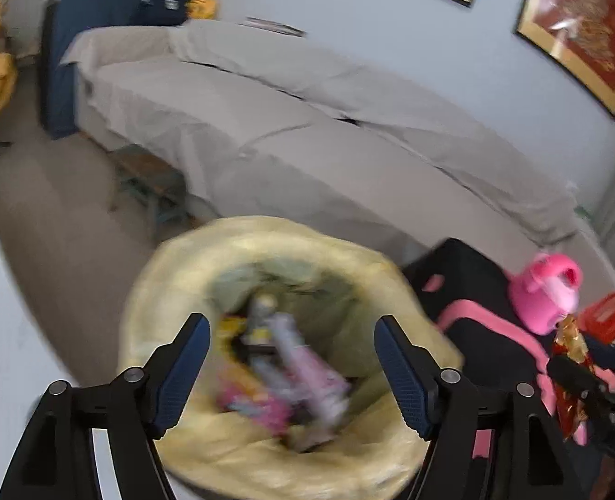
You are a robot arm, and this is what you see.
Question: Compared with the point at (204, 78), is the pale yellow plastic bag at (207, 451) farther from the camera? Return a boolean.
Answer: false

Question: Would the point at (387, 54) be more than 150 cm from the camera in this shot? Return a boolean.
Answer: false

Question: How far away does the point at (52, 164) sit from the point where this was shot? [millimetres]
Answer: around 912 mm

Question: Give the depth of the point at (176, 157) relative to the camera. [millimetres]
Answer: around 787 mm

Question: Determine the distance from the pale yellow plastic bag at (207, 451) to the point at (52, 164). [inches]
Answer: around 60.0 in

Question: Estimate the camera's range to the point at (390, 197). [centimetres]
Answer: around 67.3 cm

